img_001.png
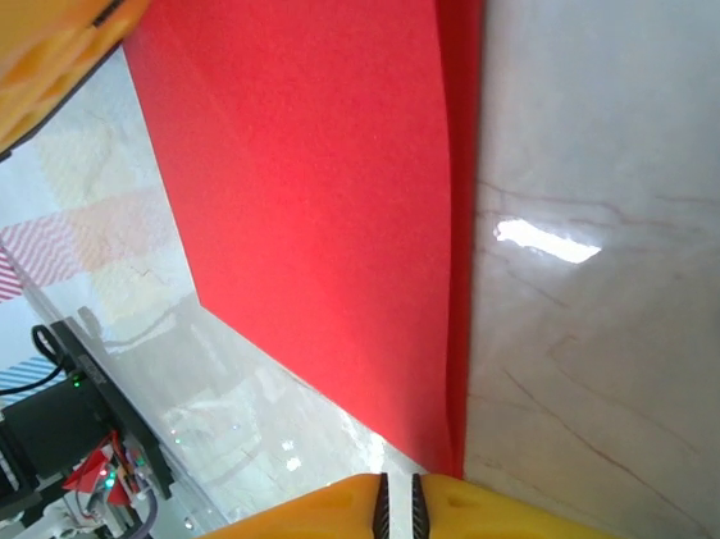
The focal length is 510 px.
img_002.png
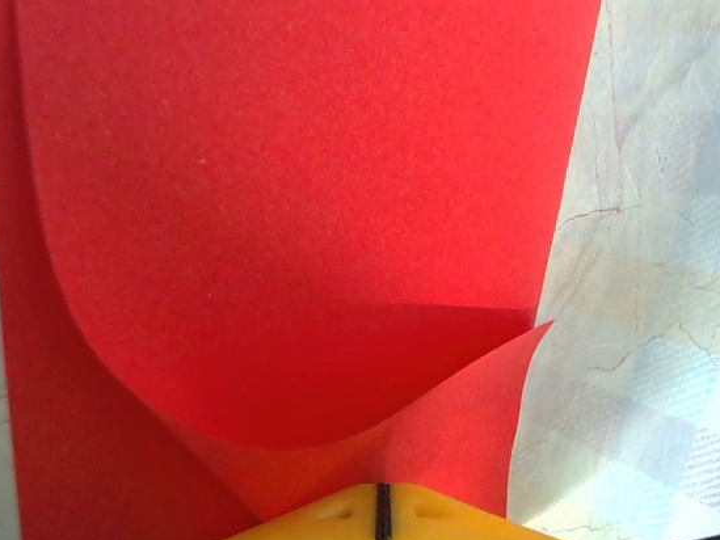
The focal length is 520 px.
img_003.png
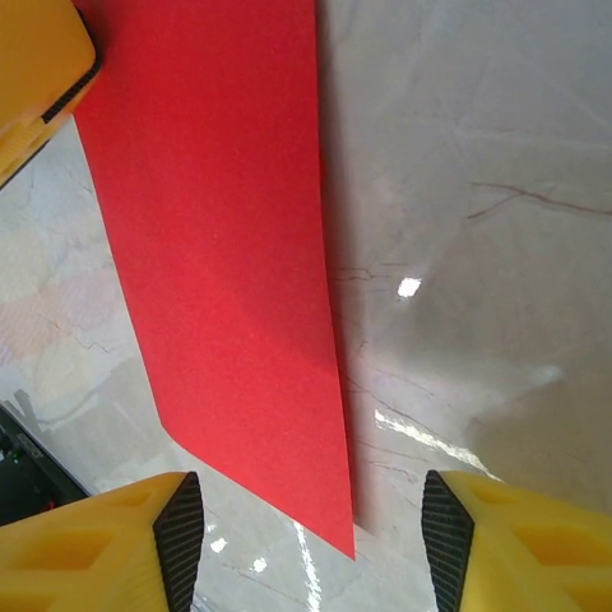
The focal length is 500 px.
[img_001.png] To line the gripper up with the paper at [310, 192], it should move 14 mm left and 54 mm up.
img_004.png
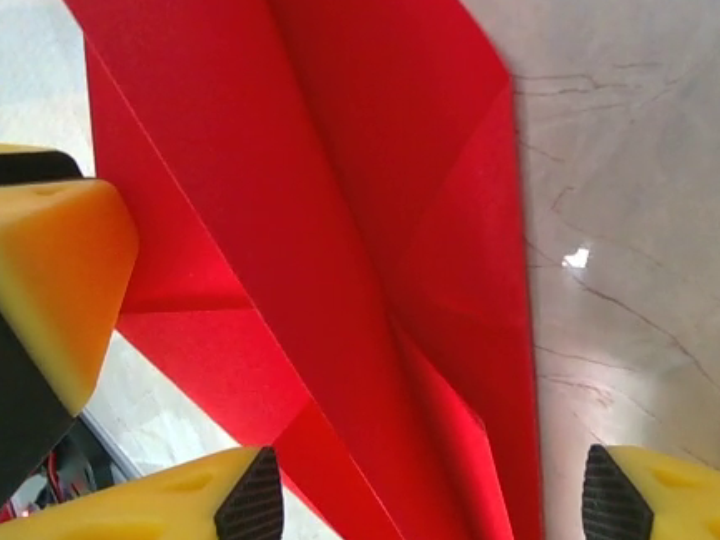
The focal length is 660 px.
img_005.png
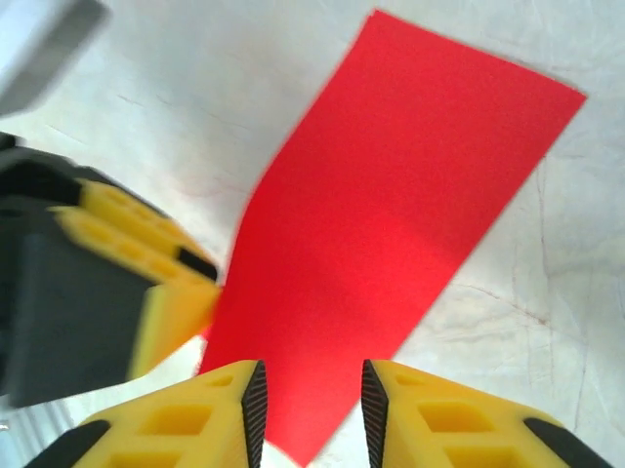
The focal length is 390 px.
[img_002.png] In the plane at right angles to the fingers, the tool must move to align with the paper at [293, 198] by 12 mm left and 57 mm up.
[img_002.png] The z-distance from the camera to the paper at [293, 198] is 65 mm.
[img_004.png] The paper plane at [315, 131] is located 66 mm from the end effector's fingertips.
